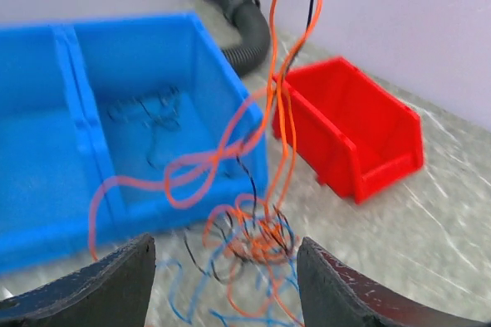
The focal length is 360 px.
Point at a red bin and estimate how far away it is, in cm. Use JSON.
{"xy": [357, 128], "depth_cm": 49.4}
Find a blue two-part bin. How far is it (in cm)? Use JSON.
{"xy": [37, 109], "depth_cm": 44.2}
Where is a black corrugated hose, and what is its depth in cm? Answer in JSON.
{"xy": [245, 56], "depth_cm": 53.5}
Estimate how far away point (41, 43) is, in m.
0.39
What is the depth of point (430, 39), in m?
0.56
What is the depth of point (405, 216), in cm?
43.0
